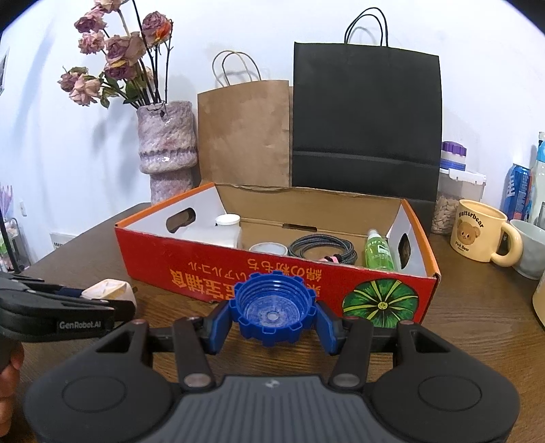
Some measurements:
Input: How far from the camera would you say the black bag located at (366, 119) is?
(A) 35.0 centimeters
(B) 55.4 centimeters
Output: (A)
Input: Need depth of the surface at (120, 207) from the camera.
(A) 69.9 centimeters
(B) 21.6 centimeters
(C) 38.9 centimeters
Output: (A)
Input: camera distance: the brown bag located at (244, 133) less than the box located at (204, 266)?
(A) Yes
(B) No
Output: (B)
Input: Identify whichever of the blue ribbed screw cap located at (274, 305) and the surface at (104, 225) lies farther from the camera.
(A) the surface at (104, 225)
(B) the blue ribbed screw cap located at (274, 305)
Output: (A)
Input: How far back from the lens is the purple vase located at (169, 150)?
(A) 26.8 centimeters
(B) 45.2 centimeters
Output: (B)
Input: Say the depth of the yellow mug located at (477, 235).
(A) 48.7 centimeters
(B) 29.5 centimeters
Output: (B)
